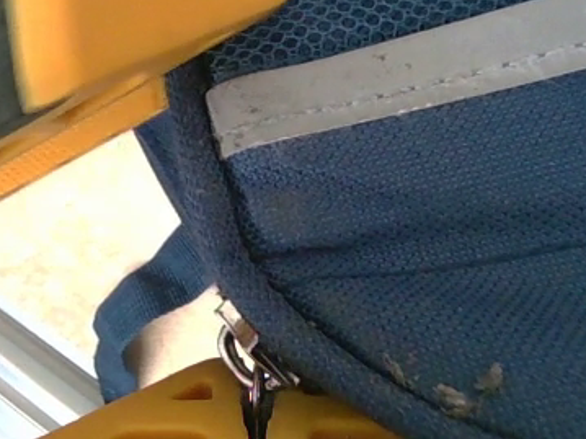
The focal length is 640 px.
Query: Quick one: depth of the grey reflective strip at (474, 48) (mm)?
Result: About 87 mm.
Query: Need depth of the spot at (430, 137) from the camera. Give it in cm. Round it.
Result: About 9 cm.
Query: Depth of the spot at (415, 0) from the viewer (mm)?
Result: About 89 mm.
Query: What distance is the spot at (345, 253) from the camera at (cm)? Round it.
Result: About 9 cm.
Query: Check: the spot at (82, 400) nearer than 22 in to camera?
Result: Yes.
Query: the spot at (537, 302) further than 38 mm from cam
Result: Yes.
